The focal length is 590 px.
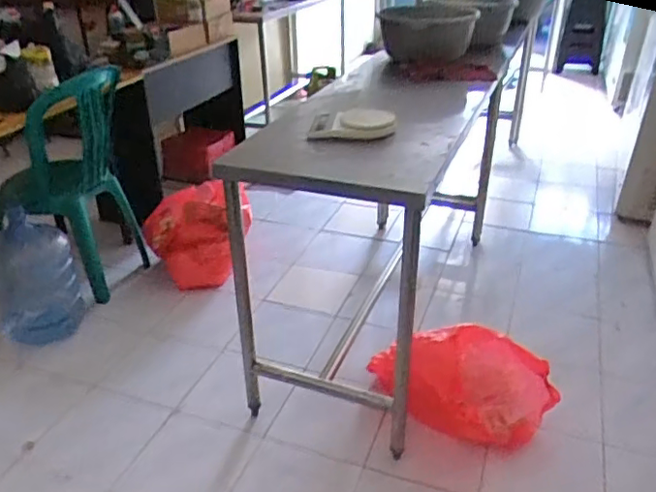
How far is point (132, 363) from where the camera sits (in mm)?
1826

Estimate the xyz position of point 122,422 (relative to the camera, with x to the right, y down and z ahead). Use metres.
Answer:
(-0.612, 0.527, 1.752)

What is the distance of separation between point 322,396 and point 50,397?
855mm

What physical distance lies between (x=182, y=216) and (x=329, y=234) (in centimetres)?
80.2

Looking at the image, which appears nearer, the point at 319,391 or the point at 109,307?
the point at 319,391

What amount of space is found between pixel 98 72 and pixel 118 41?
0.58m

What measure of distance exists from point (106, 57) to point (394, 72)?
126.3 centimetres

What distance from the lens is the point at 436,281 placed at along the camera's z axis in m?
2.76

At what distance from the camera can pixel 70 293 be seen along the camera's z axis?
2.03 metres

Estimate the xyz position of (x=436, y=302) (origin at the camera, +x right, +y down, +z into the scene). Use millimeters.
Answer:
(500, 261, 2707)

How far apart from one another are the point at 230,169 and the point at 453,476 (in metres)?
0.98

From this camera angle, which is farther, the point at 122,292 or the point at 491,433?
the point at 122,292

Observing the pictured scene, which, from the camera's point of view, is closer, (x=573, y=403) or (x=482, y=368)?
(x=482, y=368)

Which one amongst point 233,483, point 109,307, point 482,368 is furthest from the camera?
point 109,307

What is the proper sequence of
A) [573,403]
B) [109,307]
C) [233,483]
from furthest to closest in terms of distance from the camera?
[109,307]
[573,403]
[233,483]

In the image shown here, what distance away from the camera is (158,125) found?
260.3cm

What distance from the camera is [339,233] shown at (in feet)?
9.32

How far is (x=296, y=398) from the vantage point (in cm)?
159.6

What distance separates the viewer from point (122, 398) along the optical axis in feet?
5.81

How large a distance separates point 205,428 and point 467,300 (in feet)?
5.15

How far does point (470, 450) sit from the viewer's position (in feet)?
5.25

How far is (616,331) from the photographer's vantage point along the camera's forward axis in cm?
217.2

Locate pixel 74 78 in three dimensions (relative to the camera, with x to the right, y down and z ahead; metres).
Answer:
(-0.828, -0.545, 1.917)
